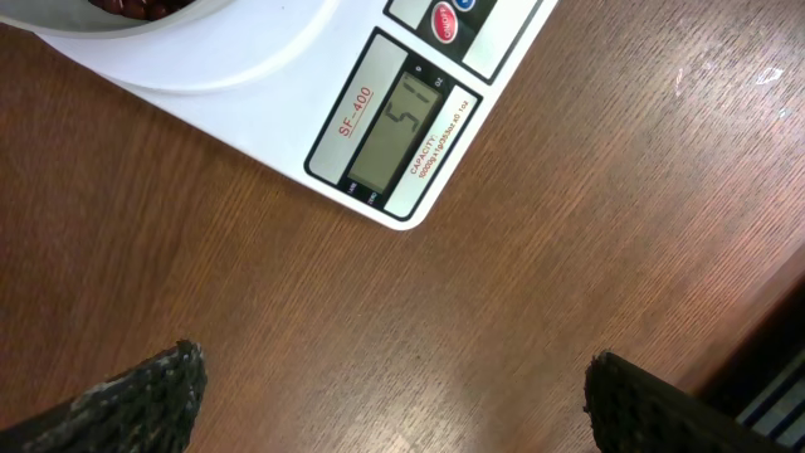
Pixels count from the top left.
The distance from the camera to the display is 18 centimeters.
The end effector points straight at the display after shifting 0 centimeters right and 4 centimeters up.
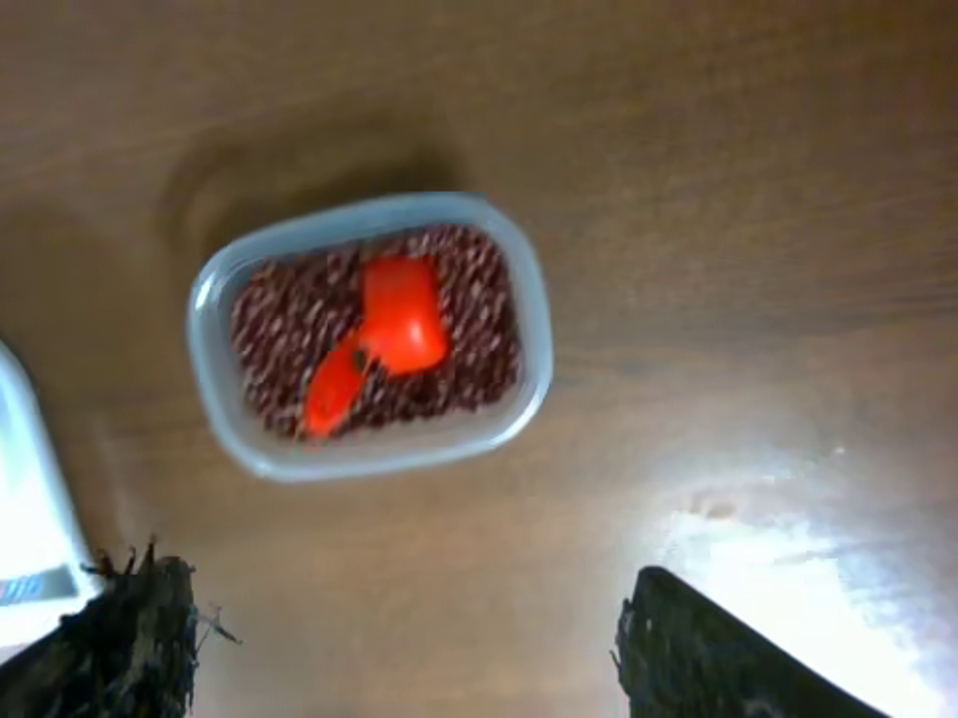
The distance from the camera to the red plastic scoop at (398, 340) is 30 centimeters.
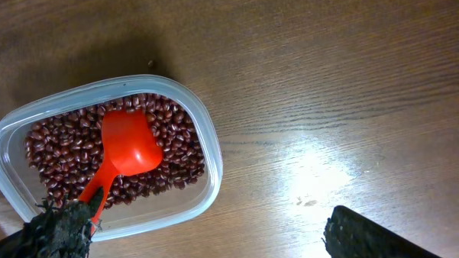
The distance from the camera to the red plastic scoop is 18 centimeters.
